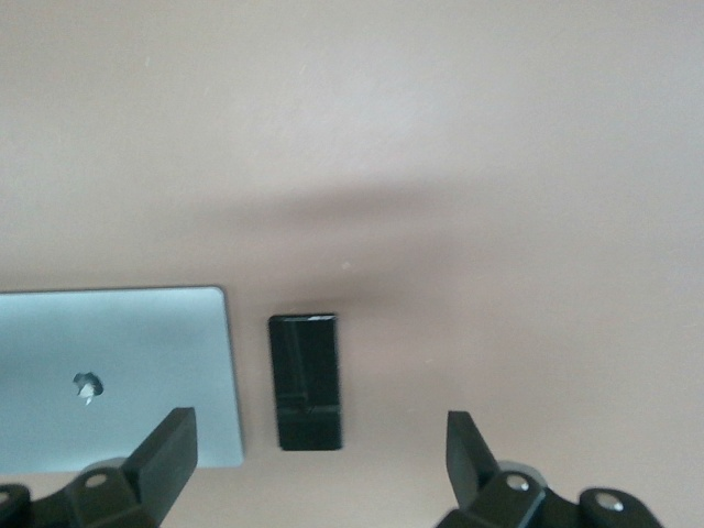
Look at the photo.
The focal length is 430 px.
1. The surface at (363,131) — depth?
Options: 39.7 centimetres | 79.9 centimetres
39.7 centimetres
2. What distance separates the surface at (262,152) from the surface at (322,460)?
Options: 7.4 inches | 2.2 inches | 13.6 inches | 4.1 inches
13.6 inches
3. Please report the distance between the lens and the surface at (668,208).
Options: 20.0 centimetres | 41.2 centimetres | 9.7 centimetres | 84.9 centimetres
41.2 centimetres
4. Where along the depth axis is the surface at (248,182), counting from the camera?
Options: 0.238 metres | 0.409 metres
0.409 metres
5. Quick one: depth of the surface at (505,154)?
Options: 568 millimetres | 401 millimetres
401 millimetres
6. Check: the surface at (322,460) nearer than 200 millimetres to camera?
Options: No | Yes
No
